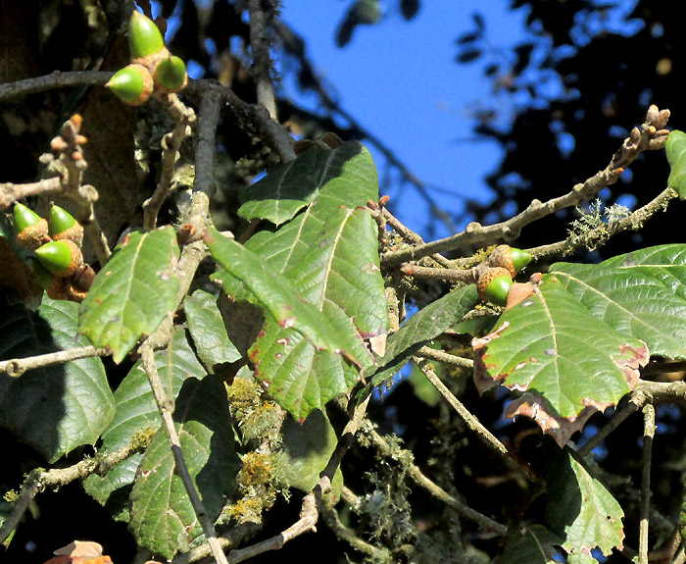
### i need the depth for the thin twig at [540, 208]
393 mm

### In this picture, how far from the camera is the green leaf at [322, 281]?
430 mm

### For the log: distance between the acorn cluster at [54, 251] and the thin twig at [540, 208]?
165 mm

